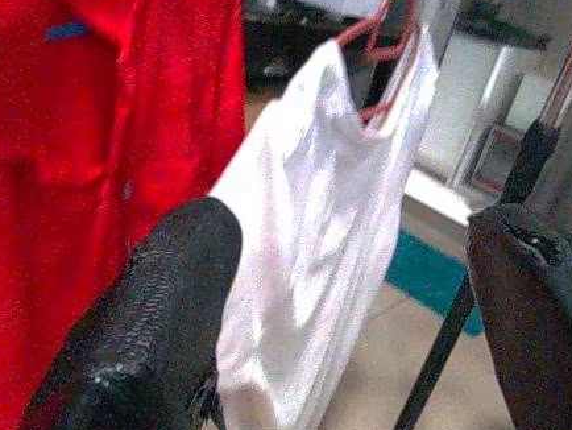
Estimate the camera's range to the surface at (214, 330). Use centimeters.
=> It's about 8.7 centimeters away.
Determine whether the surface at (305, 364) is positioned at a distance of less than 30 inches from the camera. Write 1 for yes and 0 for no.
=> 1
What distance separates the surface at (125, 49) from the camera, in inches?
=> Looks like 14.3 inches.
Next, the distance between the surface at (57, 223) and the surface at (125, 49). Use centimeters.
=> About 12.8 centimeters apart.
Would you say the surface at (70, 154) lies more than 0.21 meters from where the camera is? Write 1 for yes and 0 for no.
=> 1
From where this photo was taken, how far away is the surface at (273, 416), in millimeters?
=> About 508 millimeters from the camera.
